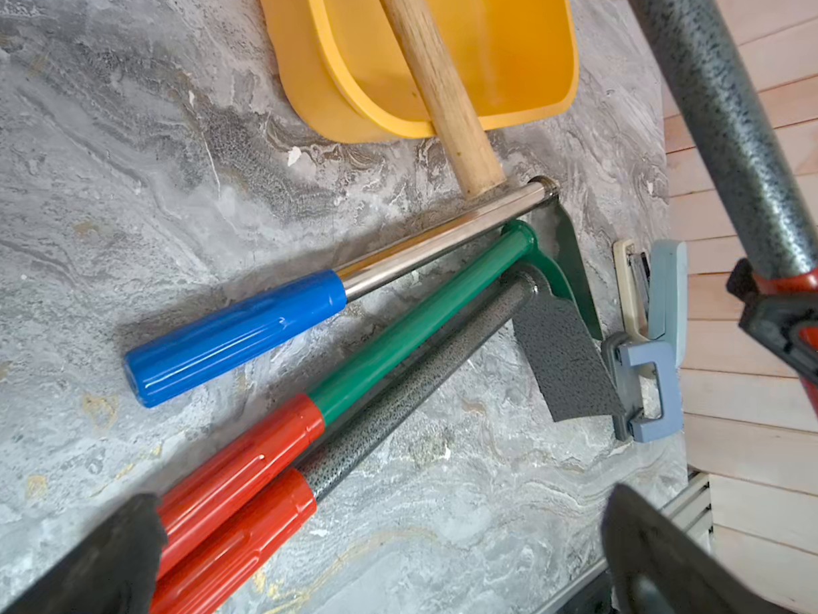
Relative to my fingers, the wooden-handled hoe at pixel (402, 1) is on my right.
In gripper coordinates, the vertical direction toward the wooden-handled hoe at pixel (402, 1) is up.
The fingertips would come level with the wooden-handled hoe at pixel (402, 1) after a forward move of 0.19 m.
